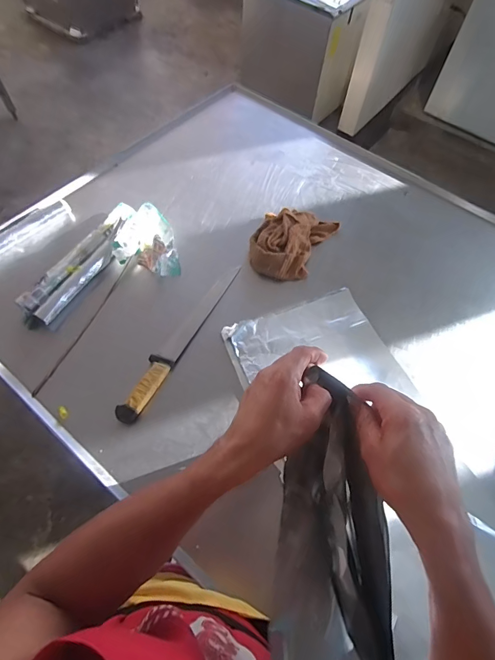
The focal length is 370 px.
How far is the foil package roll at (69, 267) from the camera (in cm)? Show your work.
Endpoints: (24, 315), (134, 213)
Actual size ≈ 33.6 cm
Size in pixels = √((134 − 24)² + (315 − 213)²) = 150 px
Depth = focal length × actual size / size in pixels = 370 × 33.6 / 150 = 82.9 cm
